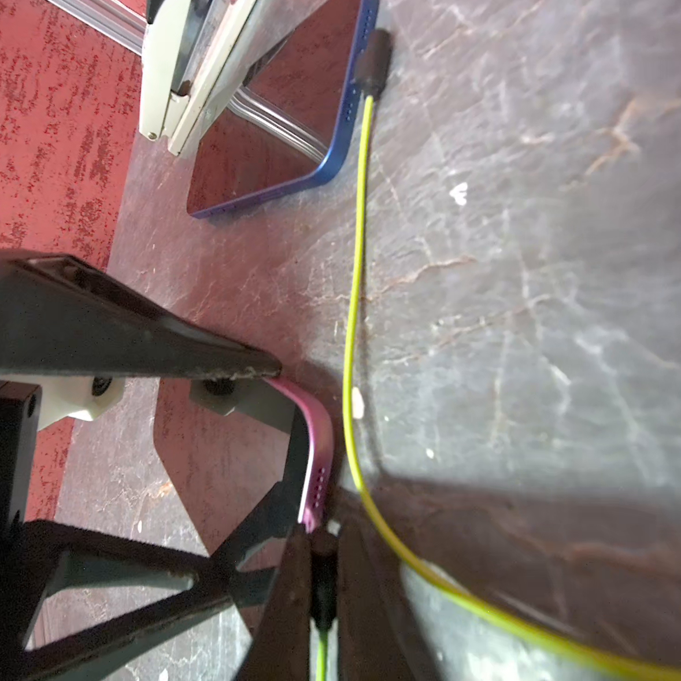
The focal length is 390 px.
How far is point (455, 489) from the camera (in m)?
0.084
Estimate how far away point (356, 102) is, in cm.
13.8
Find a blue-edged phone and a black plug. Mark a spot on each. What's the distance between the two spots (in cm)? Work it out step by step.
Blue-edged phone: at (274, 144), depth ≈ 17.0 cm
Black plug: at (371, 67), depth ≈ 12.8 cm
Offset in the image plane ≈ 3.7 cm
Depth offset = 17.0 − 12.8 = 4.2 cm
Total distance = √(offset in the image plane² + depth offset²) = √(3.7² + 4.2²) = 5.6 cm
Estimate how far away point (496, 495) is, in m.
0.077
